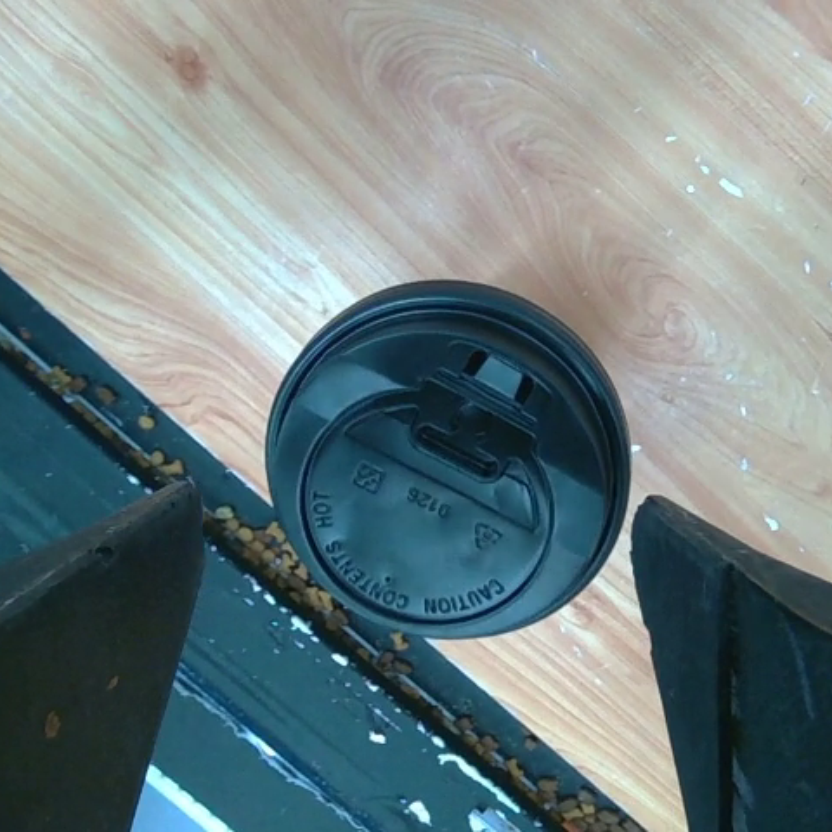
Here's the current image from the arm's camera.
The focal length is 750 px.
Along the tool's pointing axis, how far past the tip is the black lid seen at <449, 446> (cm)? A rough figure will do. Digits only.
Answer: 2
